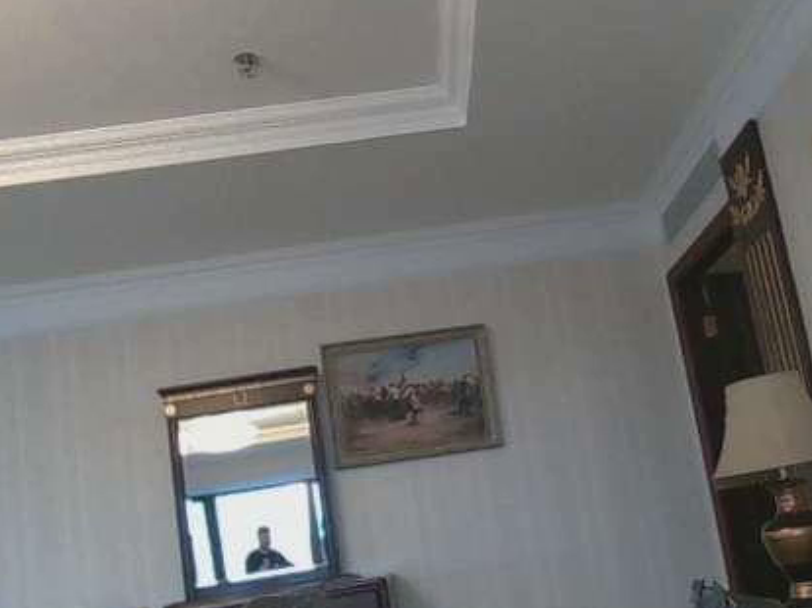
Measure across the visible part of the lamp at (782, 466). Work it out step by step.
Real span: about 57.9 cm
Endpoints: (770, 556), (796, 373)
Span in pixels = sqrt((796 - 770)^2 + (556 - 373)^2) = 185 px
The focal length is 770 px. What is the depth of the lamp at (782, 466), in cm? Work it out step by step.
Depth = focal length * real span / span in pixels = 770 * 57.9 / 185 = 241.0 cm
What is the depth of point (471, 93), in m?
2.721
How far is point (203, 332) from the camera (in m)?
3.716
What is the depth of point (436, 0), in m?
2.399
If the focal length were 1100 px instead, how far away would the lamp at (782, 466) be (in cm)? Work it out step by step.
Depth = focal length * real span / span in pixels = 1100 * 57.9 / 185 = 344.3 cm
